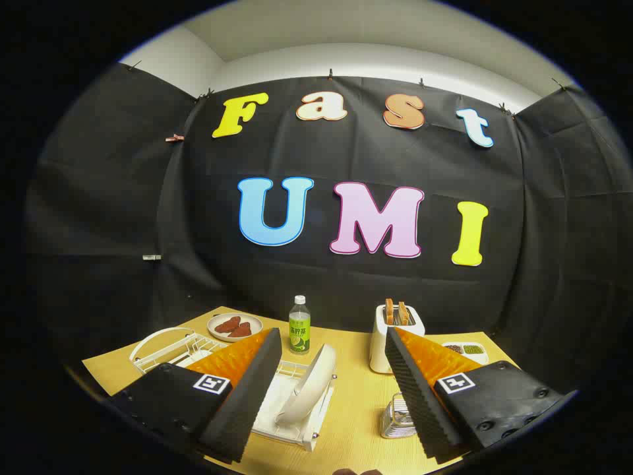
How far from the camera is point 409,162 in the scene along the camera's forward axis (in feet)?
2.511

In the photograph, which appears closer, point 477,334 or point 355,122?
point 477,334

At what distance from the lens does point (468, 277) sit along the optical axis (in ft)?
2.351

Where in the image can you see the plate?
[309, 386]

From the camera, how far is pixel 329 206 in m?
0.807

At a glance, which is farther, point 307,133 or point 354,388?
point 307,133

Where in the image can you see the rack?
(292, 422)

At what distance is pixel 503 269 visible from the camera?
2.248 feet

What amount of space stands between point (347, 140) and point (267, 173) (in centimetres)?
36.8

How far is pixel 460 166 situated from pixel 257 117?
975 millimetres

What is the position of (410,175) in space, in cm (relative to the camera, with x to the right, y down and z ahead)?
(36.4, -28.5, 76.4)

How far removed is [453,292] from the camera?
725mm

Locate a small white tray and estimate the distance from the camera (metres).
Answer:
[468,349], 0.469 metres

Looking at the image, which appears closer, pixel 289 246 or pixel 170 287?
pixel 289 246

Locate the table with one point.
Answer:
(351, 408)

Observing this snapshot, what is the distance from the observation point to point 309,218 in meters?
0.819

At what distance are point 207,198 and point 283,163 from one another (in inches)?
15.93

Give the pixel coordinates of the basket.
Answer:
(397,416)

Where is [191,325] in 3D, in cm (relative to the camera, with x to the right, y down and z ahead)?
(-47.4, 36.1, 64.0)

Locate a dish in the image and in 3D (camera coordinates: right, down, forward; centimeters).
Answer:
(235,326), at (-29.3, 34.8, 65.8)

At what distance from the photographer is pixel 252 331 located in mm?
651

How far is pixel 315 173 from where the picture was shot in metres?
0.824

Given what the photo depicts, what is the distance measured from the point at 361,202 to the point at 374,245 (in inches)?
7.49
